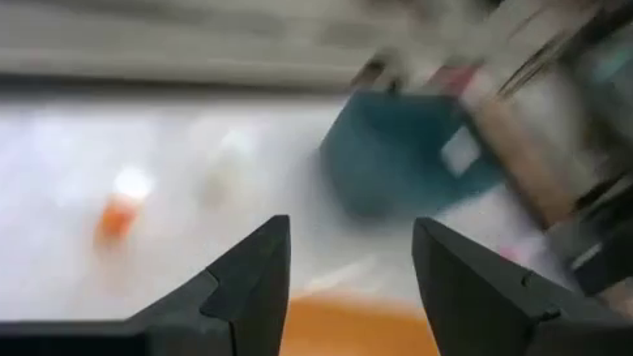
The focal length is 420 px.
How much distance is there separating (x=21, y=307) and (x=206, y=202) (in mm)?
153

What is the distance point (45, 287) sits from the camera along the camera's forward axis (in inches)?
11.19

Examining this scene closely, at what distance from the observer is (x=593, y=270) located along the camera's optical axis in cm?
62.3

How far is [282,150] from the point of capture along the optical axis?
456mm

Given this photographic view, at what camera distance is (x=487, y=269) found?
0.248ft

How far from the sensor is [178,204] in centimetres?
36.4

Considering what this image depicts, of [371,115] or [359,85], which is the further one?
[359,85]

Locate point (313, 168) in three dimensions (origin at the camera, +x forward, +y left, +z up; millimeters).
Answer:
(464, 3, 11)

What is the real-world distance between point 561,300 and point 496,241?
1.782ft

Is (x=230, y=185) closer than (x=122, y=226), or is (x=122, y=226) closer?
(x=122, y=226)

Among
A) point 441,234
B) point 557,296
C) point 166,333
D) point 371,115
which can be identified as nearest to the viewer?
point 166,333

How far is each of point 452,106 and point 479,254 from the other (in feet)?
1.710

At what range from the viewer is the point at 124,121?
0.377 m

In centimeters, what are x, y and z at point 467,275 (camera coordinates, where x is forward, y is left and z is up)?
(7.7, -2.7, -1.7)

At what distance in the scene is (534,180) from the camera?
0.707m

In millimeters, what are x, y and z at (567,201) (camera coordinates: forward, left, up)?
(729, -433, -40)

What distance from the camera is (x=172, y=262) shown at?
336 millimetres

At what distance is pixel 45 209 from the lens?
1.010ft

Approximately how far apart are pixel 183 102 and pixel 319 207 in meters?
0.174

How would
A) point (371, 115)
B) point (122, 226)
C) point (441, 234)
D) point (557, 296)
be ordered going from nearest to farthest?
point (557, 296) → point (441, 234) → point (122, 226) → point (371, 115)

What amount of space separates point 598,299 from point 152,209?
0.622m

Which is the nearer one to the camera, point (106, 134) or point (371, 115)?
point (106, 134)

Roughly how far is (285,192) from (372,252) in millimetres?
111
